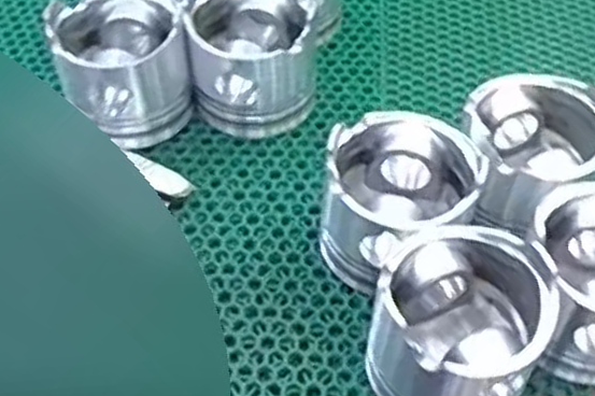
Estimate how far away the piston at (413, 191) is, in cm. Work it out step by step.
Opposite edges: (369, 112), (370, 294)
Actual size ≈ 11.4 cm
Apparent size = √((370 - 369)² + (294 - 112)²) = 182 px
Focal length ≈ 810 px
Depth = focal length × actual size / apparent size = 810 × 11.4 / 182 = 50.7 cm
